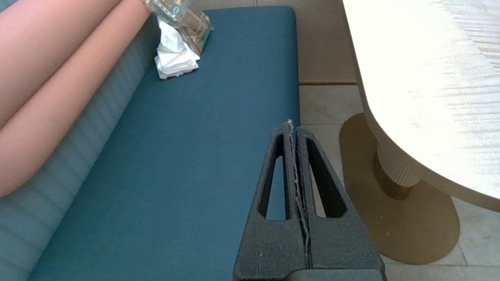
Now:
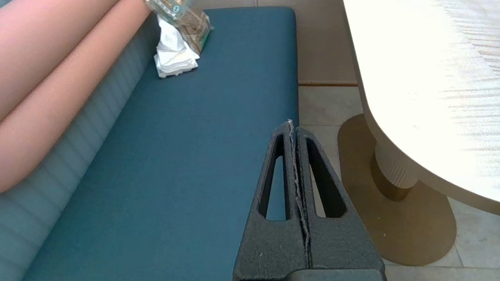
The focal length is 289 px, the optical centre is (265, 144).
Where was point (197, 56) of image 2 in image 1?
[197, 57]
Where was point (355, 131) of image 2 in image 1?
[357, 129]
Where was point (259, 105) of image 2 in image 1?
[259, 105]
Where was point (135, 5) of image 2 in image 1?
[135, 6]
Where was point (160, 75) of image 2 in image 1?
[160, 76]
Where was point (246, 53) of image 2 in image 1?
[246, 53]
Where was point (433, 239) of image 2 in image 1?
[436, 237]
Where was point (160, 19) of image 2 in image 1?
[161, 21]
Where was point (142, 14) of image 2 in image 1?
[142, 16]
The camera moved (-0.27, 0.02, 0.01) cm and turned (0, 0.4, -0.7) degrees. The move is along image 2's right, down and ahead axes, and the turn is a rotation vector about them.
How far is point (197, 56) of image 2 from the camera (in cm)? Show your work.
In image 1: (197, 57)
Lens distortion: small
Without the rotation = (197, 57) rotated by (0, -0.4, 0.7) degrees = (196, 56)
Disparity in x = 196 - 197 = -1 px, too small to triangulate
Estimated depth: about 105.3 cm
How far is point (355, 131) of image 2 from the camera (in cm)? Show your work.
In image 1: (357, 129)
Lens distortion: small
Without the rotation = (357, 129) rotated by (0, -0.4, 0.7) degrees = (355, 130)
Disparity in y = 130 - 131 = -1 px, too small to triangulate
Estimated depth: about 140.8 cm
